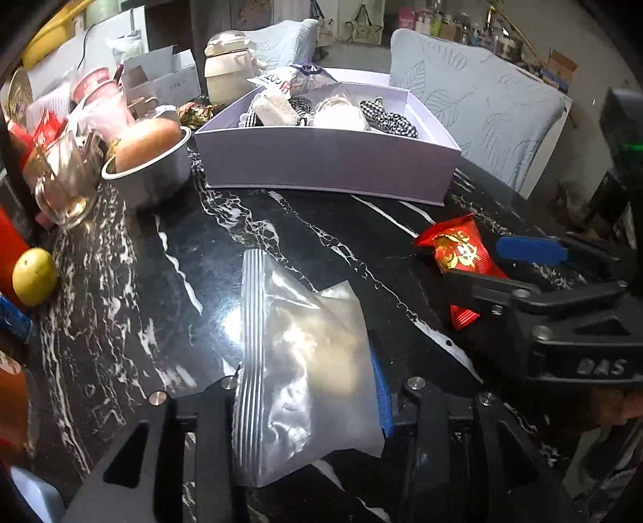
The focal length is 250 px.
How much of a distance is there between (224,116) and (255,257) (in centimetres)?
19.3

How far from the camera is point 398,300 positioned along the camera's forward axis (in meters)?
0.14

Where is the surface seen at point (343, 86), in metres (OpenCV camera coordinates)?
(0.033, -0.276, 0.291)

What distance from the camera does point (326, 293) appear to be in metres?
0.13

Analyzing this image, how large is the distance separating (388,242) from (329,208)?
2.17 inches

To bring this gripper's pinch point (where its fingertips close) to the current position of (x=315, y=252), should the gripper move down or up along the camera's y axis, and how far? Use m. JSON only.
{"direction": "up", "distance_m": 0.048}

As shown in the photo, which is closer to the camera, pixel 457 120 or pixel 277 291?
pixel 277 291

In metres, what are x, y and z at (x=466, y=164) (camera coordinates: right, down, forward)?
(0.192, -0.142, 0.262)

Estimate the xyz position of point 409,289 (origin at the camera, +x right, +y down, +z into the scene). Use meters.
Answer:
(0.056, 0.011, 0.149)

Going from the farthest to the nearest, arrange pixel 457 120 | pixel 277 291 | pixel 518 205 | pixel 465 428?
pixel 457 120, pixel 518 205, pixel 277 291, pixel 465 428

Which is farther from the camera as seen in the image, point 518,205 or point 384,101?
point 384,101

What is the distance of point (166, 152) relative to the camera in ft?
0.52

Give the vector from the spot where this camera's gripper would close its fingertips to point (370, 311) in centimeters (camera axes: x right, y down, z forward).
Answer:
(2.9, -1.2, 0.9)

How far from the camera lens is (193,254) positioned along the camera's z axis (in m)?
0.16

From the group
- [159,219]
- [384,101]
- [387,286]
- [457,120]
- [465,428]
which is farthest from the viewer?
[457,120]

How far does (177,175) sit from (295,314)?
0.18 metres

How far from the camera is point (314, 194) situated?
20.2 cm

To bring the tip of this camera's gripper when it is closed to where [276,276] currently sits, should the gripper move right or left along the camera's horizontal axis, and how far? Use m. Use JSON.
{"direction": "left", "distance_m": 0.019}

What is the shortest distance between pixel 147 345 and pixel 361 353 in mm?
127

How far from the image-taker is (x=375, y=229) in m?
0.18

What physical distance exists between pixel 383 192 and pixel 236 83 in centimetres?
37.2

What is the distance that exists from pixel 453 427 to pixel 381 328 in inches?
2.95

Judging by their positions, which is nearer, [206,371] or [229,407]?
[229,407]

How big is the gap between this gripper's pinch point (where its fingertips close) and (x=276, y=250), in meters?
0.07

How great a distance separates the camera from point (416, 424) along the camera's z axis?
0.199 ft

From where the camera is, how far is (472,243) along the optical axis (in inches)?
5.28

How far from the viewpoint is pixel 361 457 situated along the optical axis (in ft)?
0.30
